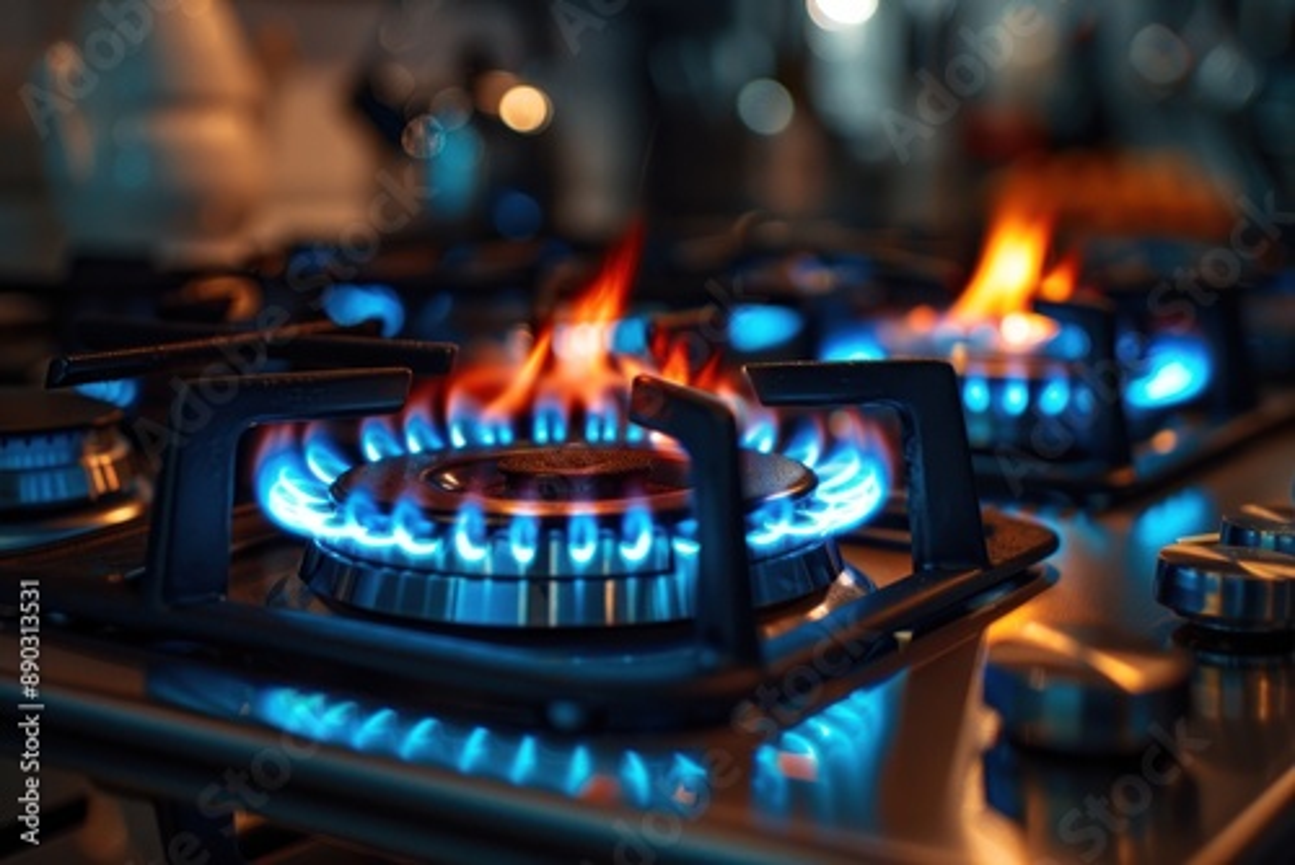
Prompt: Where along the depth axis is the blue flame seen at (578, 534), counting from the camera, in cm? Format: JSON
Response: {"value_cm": 41.7}

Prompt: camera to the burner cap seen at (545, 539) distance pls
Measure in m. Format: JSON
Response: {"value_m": 0.418}

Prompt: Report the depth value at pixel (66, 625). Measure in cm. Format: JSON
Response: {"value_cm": 44.6}

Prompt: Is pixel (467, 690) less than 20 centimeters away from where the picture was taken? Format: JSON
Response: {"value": false}

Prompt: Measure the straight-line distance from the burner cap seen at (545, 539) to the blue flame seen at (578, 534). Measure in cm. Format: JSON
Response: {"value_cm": 0.6}

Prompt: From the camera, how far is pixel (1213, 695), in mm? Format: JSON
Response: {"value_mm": 416}

